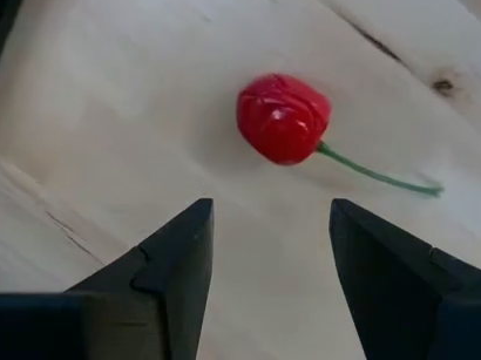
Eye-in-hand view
The red cherry has a depth from the camera of 9.8cm.
The width across the red cherry works out to 2.5cm.
